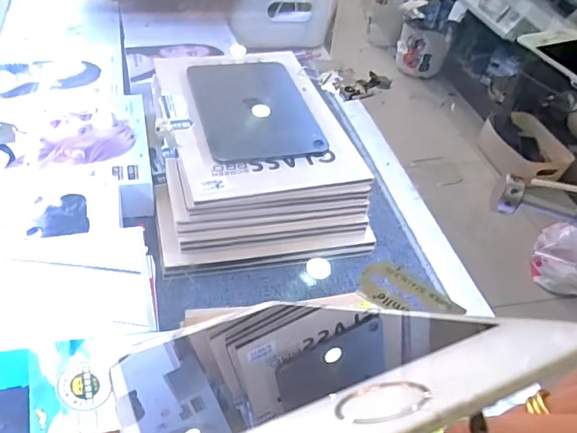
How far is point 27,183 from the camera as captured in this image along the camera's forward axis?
0.491 m

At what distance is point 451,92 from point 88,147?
1913 mm

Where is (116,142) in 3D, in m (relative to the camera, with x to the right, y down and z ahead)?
(-0.205, -0.088, 0.568)

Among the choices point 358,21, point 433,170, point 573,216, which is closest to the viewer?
point 573,216

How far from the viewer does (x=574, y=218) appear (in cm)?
22.7

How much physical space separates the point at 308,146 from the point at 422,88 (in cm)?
186.7

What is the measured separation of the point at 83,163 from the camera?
534 millimetres

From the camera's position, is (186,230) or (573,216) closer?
(573,216)

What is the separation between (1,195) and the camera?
1.548ft

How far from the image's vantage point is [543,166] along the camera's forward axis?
164.5 cm

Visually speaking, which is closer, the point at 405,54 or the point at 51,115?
the point at 51,115

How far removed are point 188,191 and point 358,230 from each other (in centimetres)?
19.9

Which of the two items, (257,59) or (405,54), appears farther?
(405,54)

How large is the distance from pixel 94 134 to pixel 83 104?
0.072 metres

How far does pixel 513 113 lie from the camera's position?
1856mm

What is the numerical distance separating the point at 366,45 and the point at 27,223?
6.980 feet

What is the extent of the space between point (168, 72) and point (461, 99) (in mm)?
1756

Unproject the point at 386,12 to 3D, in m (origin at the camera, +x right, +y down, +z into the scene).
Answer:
(0.426, -0.896, 2.217)

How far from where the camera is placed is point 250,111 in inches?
23.20

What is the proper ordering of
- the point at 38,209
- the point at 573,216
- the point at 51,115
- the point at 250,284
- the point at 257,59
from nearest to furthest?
the point at 573,216
the point at 38,209
the point at 250,284
the point at 51,115
the point at 257,59

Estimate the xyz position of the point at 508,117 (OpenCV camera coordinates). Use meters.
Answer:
(0.789, -0.355, 1.865)

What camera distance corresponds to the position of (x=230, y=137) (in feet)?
1.827

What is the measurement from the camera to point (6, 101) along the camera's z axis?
59.5 centimetres
